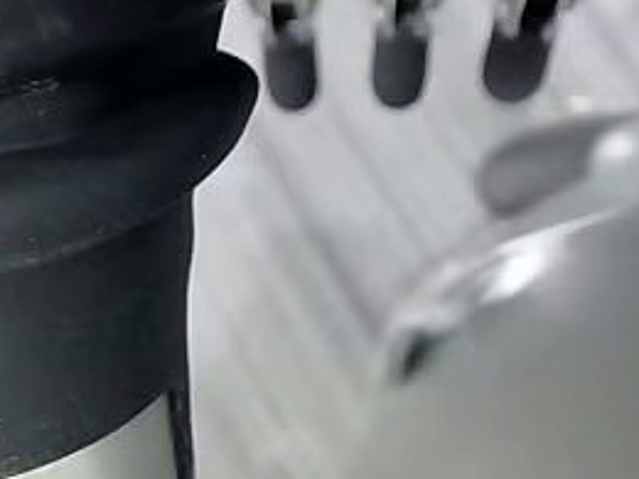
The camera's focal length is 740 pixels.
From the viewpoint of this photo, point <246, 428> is 0.607 meters away.
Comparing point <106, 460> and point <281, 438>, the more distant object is point <281, 438>.
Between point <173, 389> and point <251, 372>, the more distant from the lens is point <251, 372>.
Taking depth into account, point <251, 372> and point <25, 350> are 0.537 meters apart.
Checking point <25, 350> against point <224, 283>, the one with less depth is point <25, 350>.
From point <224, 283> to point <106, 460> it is 0.516 meters.
